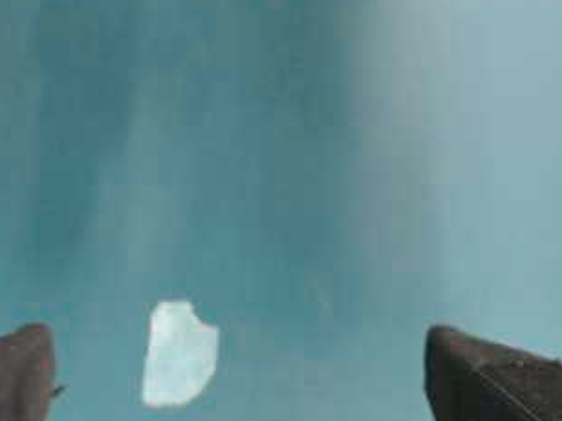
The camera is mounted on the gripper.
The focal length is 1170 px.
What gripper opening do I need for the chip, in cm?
roughly 1.2 cm
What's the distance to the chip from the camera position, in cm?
roughly 18.9 cm
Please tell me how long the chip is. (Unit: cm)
roughly 1.7 cm
